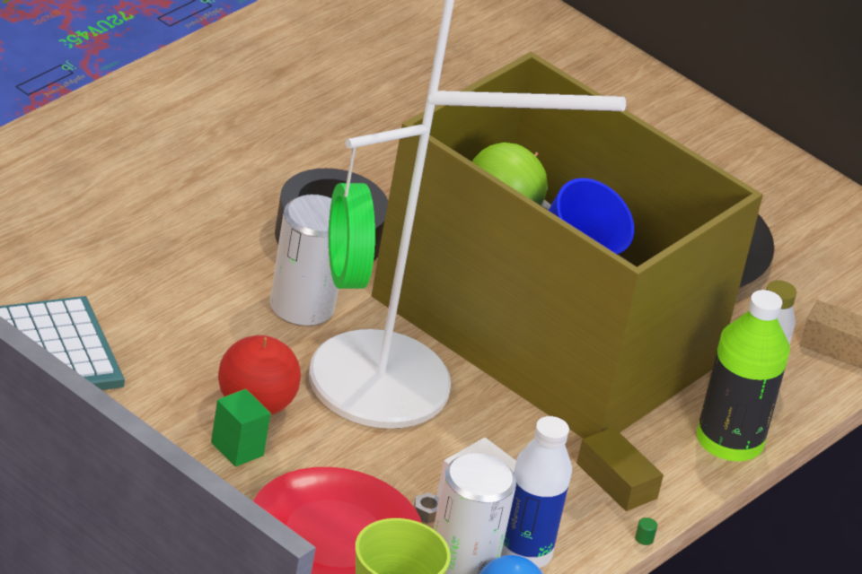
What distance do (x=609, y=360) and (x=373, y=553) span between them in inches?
13.69

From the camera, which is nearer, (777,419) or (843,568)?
(777,419)

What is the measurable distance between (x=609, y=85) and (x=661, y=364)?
22.09 inches

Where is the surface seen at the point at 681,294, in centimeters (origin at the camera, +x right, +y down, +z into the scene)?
(24.3, 0.7, 366.7)

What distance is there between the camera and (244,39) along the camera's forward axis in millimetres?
4156

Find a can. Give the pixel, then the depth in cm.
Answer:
(304, 264), 372.7 cm

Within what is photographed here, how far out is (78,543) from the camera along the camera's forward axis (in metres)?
3.21

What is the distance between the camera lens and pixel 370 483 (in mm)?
3590

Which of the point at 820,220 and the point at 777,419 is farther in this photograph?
the point at 820,220

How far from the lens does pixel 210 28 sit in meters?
4.16

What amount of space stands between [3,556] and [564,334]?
2.137 feet

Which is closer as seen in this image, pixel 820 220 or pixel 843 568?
pixel 820 220

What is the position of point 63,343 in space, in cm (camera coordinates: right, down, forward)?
(-35.9, 5.5, 368.2)

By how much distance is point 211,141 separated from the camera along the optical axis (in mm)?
3999

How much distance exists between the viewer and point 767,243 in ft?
13.05

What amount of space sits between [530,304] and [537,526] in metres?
0.27

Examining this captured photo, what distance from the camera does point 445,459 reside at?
3.57 meters

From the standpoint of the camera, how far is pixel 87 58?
17.288 ft
